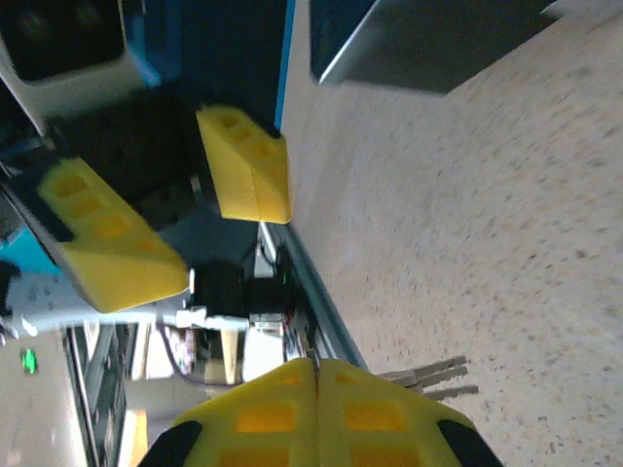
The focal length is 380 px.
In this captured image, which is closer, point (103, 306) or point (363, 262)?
point (103, 306)

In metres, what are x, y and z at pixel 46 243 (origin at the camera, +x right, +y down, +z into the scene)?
(-0.093, 0.002, 0.132)

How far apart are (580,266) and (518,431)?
0.09 metres

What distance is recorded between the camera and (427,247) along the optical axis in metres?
0.26

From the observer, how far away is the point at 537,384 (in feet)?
0.57

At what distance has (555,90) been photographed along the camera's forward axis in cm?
16.5

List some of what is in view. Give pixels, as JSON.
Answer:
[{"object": "key", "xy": [433, 370]}]

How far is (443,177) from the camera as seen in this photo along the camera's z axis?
24.0cm

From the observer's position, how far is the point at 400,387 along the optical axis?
0.245 ft

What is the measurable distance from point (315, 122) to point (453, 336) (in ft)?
1.09

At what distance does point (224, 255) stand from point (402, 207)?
624 mm

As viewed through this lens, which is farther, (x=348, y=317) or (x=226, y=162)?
(x=348, y=317)

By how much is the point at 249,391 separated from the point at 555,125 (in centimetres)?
16.9

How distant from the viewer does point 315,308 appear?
0.47m

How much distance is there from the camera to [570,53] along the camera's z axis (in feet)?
0.52

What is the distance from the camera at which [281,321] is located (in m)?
0.56

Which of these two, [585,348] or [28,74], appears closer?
[28,74]

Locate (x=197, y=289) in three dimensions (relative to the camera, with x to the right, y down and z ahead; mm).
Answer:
(-150, 67, 492)
